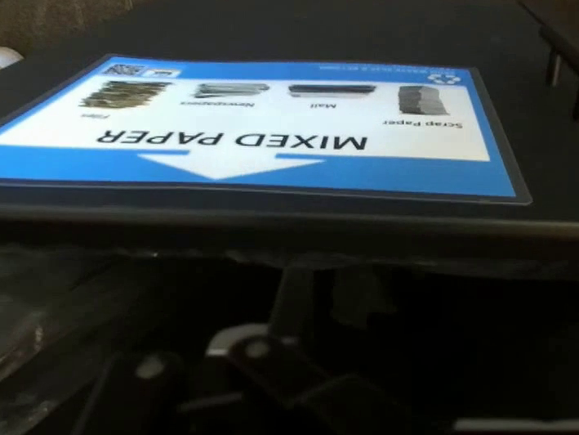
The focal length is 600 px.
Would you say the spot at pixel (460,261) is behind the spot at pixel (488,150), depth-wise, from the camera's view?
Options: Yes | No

No

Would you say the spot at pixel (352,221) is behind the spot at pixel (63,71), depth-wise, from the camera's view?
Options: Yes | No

No

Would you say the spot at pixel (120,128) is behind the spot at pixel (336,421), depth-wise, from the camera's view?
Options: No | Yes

Yes

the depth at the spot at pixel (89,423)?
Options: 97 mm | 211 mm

97 mm

